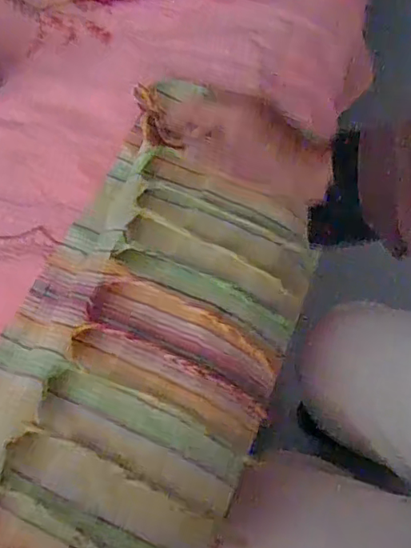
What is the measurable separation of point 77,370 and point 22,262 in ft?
0.409

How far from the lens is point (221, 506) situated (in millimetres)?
408

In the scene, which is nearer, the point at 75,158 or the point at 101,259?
the point at 101,259

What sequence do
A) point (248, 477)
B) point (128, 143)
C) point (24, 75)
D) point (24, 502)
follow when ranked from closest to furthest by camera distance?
point (24, 502) < point (248, 477) < point (128, 143) < point (24, 75)

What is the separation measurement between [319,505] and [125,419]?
0.544ft

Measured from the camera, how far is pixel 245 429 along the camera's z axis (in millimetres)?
437

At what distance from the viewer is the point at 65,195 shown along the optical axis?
52.3 centimetres

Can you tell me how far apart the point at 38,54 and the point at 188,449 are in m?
0.475

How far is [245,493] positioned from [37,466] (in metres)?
0.153

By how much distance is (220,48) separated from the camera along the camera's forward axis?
60.5cm

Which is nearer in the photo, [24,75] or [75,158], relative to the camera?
[75,158]

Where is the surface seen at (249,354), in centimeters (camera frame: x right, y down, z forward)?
(3.7, 6.6, 45.0)

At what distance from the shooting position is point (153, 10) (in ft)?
2.098

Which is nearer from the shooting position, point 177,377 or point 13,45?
point 177,377

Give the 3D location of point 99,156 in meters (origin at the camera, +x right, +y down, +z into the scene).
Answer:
(-0.107, -0.119, 0.546)

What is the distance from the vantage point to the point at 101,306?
444 mm

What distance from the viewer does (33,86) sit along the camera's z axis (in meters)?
0.600

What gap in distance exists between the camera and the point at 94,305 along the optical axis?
0.444 meters

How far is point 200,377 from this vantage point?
16.97 inches

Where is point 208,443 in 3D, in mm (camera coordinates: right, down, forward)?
(2, 128, 421)

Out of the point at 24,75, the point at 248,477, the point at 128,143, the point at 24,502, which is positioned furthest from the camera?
the point at 24,75

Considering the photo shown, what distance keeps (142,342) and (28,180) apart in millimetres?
219

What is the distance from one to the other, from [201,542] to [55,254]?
0.853 feet
